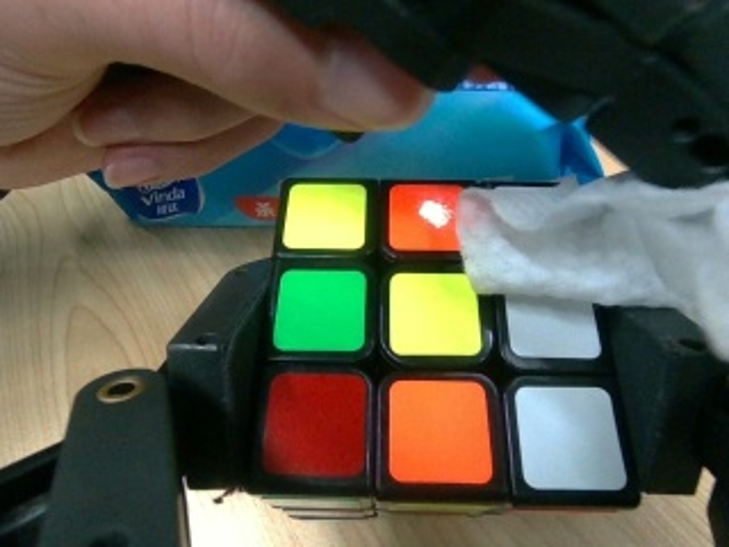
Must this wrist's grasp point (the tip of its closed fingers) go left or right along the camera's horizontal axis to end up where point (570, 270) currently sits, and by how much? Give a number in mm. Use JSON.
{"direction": "right", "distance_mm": 21}

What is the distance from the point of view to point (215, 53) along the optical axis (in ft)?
0.216

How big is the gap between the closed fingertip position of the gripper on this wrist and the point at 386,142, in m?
0.083

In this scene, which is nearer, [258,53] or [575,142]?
[258,53]

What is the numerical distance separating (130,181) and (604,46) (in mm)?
97

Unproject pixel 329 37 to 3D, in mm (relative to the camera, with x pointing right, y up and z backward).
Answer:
(-5, 31, -64)

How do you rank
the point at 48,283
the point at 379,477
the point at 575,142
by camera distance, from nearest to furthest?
the point at 379,477 < the point at 575,142 < the point at 48,283

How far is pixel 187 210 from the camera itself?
8.01 inches

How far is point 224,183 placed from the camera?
0.632 ft

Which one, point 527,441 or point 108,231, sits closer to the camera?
point 527,441

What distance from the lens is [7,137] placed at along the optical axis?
0.318ft

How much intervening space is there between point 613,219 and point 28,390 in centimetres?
20.0

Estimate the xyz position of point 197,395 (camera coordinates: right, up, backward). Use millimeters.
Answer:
(-21, -15, -61)

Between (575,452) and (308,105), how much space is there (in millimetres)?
60

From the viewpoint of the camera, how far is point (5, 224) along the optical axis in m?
0.230

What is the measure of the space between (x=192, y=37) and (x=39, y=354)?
0.568 ft

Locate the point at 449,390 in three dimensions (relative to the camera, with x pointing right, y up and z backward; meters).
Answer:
(0.012, -0.016, -0.068)

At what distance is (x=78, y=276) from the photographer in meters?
0.211

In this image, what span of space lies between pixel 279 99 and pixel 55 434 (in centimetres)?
16.1

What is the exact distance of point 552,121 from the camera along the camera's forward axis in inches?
6.58

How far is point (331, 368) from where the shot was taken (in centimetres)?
7.1

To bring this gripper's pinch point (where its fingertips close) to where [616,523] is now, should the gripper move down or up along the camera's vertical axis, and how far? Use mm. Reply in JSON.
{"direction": "down", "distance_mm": 71}

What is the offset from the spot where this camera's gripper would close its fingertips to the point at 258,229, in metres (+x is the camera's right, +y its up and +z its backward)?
(-0.058, 0.026, -0.111)

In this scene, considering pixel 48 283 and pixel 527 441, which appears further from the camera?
pixel 48 283

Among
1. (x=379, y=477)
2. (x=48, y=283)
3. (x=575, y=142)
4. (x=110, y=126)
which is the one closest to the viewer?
(x=379, y=477)

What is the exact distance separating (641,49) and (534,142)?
11.7 cm

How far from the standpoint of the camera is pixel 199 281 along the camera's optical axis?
208 mm
